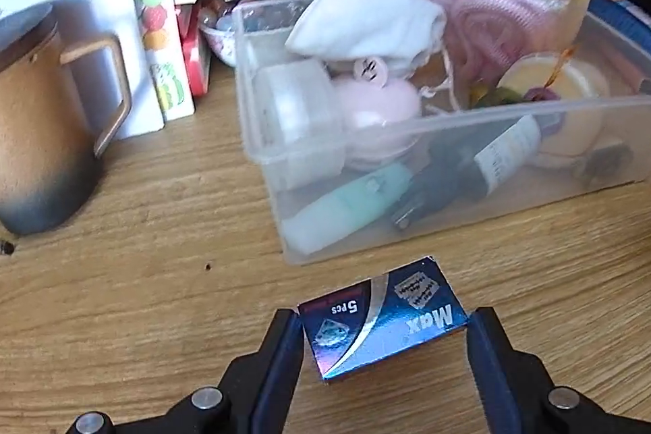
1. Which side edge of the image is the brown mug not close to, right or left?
right
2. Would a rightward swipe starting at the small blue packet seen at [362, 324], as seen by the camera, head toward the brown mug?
no
